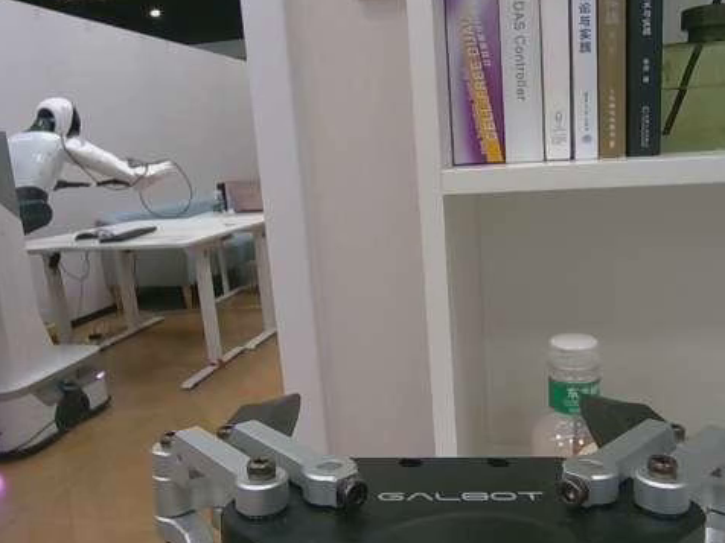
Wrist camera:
In three-dimensional space, how far apart are the spot at pixel (20, 390) and the spot at pixel (69, 458)? About 0.32 m
Depth comparison between the spot at pixel (291, 365) and the spot at pixel (460, 377): which is farther? The spot at pixel (291, 365)
What is the depth value of the spot at pixel (46, 291)? About 3.73 m
Depth check: is the spot at pixel (0, 53) in front of the spot at pixel (69, 458) from the camera's point of view? No
How far into the scene is the spot at pixel (2, 200), counting from the camera? About 2.35 m
Tell me how far into the scene the spot at pixel (20, 390) sits, measured from the camera. About 2.36 m
